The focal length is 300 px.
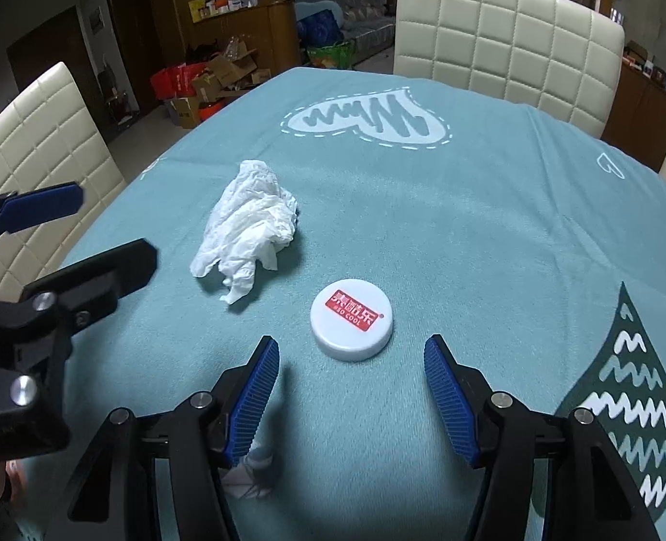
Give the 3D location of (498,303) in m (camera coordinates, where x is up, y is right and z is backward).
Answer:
(-0.018, 0.089, -0.142)

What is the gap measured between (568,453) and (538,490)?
0.077 m

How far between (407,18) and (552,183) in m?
0.379

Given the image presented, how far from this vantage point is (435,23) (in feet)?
1.103

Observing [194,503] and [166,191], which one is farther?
[166,191]

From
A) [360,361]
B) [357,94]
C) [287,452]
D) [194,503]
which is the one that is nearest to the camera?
[194,503]

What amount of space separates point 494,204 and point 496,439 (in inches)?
6.86

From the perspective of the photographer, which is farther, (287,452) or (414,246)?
(414,246)

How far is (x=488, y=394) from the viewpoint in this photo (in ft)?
0.234

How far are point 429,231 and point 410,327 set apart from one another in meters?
0.066

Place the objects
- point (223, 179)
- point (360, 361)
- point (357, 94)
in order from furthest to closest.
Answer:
point (357, 94), point (223, 179), point (360, 361)

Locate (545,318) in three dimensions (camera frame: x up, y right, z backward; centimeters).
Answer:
(-2.7, 11.7, -13.3)

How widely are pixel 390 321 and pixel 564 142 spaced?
0.310 m

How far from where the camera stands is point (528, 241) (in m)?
0.164

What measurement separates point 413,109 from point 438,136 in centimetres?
6.3

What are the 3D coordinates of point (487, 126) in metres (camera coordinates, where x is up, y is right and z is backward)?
(0.152, 0.159, -0.254)

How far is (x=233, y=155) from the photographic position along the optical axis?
0.248 metres

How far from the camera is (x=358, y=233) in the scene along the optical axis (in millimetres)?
178

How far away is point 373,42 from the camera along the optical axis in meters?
2.618

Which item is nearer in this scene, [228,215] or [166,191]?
[228,215]

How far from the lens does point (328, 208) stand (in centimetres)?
19.3

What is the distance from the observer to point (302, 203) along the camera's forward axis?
199 mm

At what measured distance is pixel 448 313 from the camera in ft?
0.467
